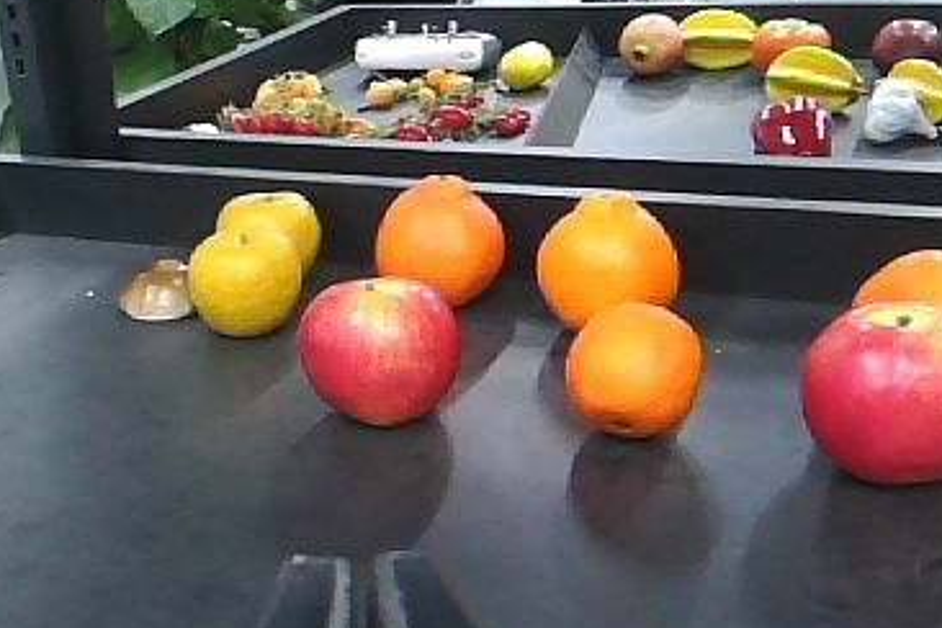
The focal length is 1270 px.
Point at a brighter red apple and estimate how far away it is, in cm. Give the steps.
Position in the image: (904, 392)
Edges: (900, 304), (900, 482)
Apparent span = 482 − 304 = 178 px
Physical span ≈ 9.3 cm
Depth = focal length × physical span / apparent span = 1270 × 9.3 / 178 = 66.4 cm
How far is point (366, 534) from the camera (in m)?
0.664
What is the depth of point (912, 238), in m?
0.871
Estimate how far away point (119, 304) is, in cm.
99.8
